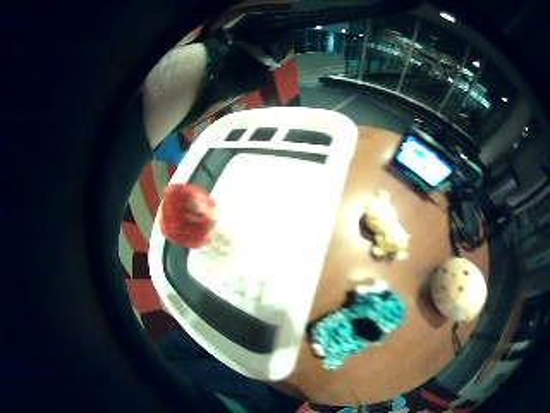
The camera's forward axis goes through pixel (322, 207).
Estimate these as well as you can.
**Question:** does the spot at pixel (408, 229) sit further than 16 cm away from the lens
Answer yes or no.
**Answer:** yes

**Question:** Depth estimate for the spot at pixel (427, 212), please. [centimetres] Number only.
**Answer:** 25.5

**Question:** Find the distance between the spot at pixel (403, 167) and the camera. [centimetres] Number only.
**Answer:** 28.2

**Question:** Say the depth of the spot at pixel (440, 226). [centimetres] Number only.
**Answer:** 23.9

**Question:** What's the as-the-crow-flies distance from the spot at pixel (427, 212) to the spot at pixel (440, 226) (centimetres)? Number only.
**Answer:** 4.8

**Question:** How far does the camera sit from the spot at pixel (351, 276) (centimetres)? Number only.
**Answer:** 21.8

